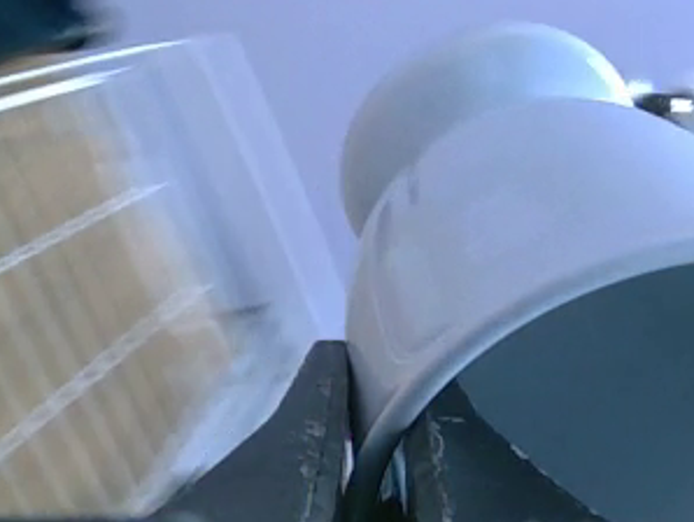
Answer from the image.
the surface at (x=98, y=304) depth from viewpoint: 68 cm
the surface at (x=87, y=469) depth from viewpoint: 61 cm
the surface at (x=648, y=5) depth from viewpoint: 68 cm
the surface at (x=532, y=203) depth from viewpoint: 11 cm
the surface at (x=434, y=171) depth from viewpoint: 14 cm
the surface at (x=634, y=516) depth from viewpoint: 15 cm
